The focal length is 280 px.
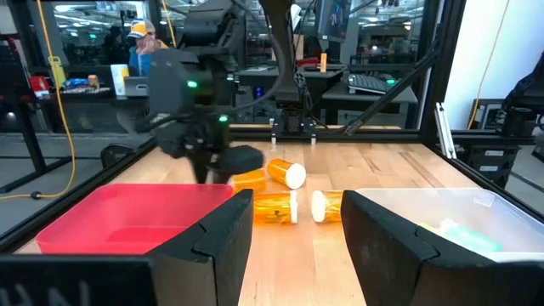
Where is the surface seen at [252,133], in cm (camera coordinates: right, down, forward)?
(-6.2, -6.5, 79.2)

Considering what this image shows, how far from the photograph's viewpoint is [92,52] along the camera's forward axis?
3.269m

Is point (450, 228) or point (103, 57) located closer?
point (450, 228)

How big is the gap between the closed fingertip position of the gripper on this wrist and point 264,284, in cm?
23.1

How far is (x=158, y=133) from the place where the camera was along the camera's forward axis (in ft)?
1.162

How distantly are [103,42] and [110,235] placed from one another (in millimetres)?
3696

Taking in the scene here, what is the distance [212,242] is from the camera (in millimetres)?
65

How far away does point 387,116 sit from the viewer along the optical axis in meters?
1.104

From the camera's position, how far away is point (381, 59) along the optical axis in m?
3.468

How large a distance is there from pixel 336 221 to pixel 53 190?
8.599 feet

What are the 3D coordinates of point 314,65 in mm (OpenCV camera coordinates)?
(185, -411, 1256)

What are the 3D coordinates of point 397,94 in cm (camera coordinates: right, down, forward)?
(33.0, -16.4, 73.5)

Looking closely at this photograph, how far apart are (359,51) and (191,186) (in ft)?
11.688

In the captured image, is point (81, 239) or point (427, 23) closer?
point (81, 239)

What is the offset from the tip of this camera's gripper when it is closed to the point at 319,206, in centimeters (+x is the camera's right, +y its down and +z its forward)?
(5.5, 5.4, 29.0)

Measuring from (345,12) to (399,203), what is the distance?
3.870 ft

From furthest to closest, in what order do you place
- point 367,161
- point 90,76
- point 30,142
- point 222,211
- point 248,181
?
1. point 30,142
2. point 90,76
3. point 367,161
4. point 248,181
5. point 222,211

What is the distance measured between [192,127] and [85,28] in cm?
382.6

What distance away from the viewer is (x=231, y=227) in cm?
7.5

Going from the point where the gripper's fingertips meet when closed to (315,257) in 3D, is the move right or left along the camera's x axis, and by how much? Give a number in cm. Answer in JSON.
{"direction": "right", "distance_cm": 4.2}

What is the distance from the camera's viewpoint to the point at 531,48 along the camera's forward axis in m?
2.836

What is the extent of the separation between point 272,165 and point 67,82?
242.6cm

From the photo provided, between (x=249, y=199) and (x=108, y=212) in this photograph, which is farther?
(x=108, y=212)

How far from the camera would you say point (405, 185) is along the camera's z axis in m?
0.522

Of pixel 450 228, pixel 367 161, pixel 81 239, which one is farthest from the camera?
pixel 367 161

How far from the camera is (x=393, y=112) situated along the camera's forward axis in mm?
1104

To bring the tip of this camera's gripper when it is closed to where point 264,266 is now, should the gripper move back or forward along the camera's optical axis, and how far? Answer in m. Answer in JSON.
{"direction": "forward", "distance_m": 0.218}
